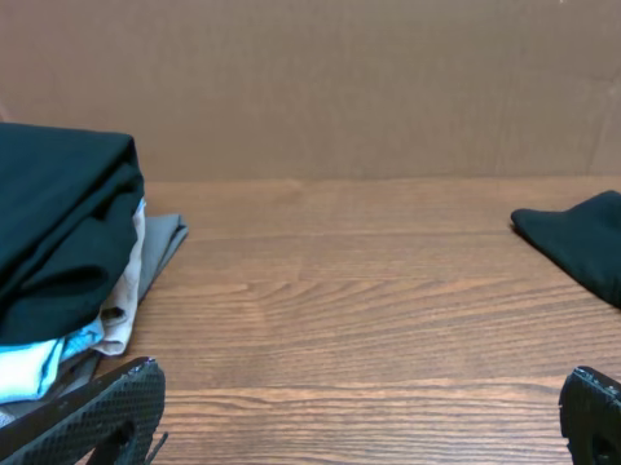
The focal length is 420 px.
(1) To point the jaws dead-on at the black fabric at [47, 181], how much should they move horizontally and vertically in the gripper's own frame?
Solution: left 24.1 cm, down 3.0 cm
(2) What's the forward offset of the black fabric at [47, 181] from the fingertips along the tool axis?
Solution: 22.7 cm
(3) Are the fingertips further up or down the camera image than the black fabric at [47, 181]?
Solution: down
